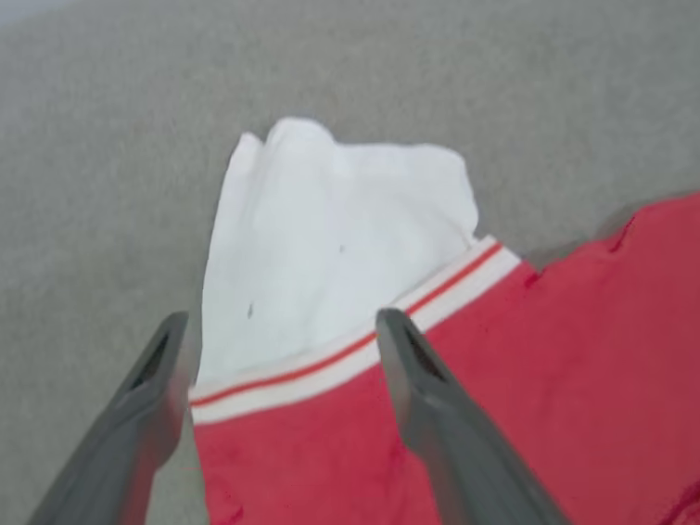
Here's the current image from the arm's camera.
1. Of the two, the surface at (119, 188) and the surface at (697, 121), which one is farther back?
surface at (697, 121)
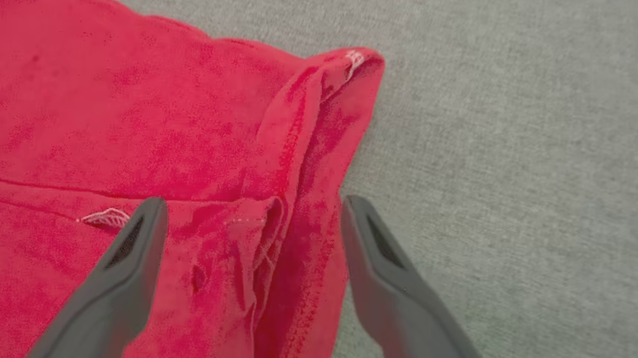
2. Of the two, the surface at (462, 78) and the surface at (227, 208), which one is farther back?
surface at (462, 78)
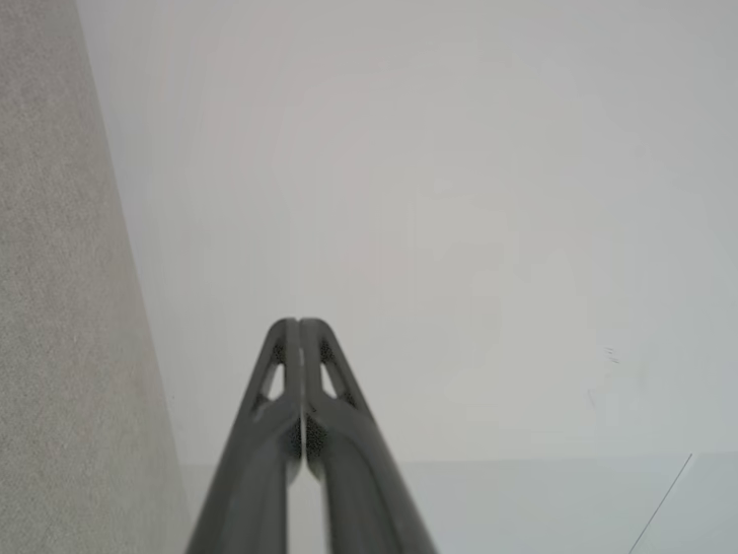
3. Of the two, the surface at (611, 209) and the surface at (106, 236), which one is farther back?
surface at (611, 209)
